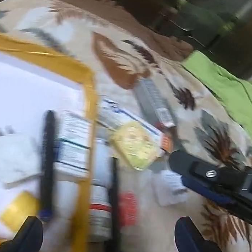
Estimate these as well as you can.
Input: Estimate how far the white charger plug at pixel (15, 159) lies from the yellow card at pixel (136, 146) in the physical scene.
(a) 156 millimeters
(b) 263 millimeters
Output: a
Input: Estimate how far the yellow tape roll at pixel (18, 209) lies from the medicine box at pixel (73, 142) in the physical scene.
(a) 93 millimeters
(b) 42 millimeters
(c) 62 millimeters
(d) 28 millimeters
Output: a
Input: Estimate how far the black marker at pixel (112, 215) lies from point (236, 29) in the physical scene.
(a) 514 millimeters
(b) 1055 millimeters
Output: b
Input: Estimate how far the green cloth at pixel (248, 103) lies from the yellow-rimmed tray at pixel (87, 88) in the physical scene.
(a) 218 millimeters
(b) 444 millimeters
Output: b
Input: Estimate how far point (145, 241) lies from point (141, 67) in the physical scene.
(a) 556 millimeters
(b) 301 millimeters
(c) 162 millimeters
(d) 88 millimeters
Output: b
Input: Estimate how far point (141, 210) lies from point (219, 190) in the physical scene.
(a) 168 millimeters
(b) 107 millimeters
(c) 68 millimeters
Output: a
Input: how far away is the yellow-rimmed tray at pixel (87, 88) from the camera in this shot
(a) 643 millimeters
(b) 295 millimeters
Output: b
